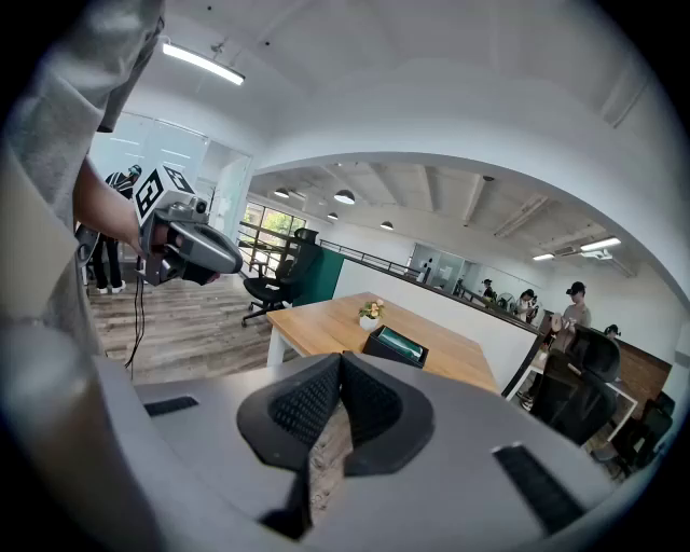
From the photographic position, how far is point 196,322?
4.205ft

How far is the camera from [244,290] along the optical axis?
7.730ft

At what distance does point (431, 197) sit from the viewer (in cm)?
499.6

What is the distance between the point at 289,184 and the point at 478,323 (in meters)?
6.837

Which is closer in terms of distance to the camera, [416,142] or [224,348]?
[224,348]

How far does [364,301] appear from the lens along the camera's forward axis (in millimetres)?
1189

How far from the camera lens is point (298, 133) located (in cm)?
230.0

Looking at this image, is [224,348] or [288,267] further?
[288,267]

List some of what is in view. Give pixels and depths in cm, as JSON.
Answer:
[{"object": "tissue box", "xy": [394, 346], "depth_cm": 51.2}]

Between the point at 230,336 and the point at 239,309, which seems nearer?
the point at 230,336

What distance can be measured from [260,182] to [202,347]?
595.2 cm

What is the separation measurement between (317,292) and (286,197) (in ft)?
17.696

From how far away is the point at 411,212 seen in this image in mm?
6425

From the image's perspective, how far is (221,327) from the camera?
139.8 centimetres

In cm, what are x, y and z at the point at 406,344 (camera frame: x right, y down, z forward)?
(21.9, 25.6, 52.6)

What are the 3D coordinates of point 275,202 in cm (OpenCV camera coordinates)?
(-263.4, -265.6, 558.6)

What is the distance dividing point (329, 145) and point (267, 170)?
6.169ft

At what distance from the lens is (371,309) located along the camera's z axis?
735 mm
